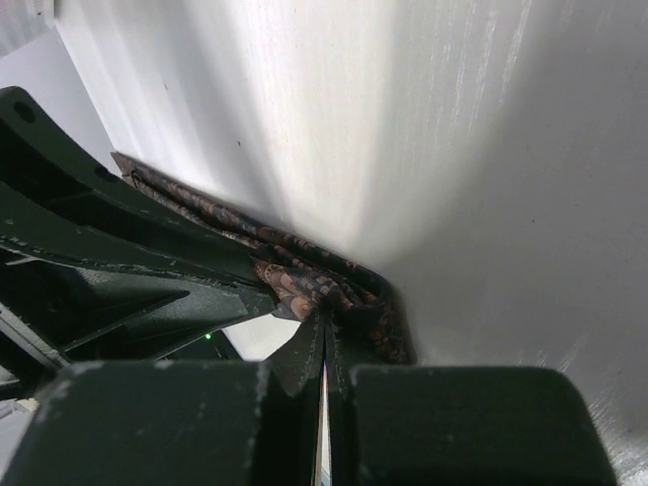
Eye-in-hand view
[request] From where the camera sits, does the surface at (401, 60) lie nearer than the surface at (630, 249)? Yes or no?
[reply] no
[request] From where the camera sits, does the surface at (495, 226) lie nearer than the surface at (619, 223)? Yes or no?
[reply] no
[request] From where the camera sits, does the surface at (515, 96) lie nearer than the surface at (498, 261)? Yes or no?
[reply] yes
